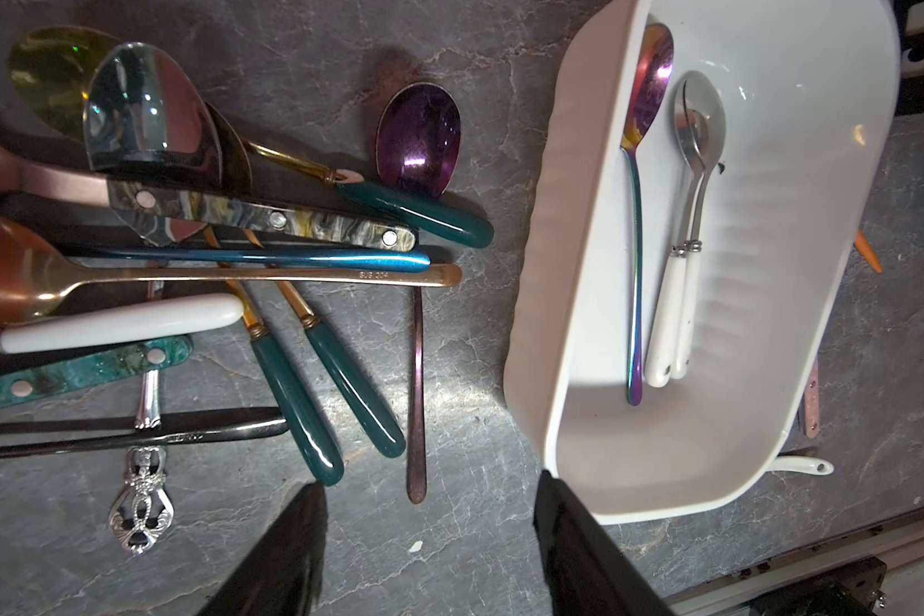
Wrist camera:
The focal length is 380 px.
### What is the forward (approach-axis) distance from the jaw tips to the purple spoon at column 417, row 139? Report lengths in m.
0.106 m.

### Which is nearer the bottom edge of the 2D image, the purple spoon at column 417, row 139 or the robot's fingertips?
The robot's fingertips.

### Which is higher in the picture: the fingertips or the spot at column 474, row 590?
The fingertips.

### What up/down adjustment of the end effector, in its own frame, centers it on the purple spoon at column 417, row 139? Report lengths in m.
0.068 m up.

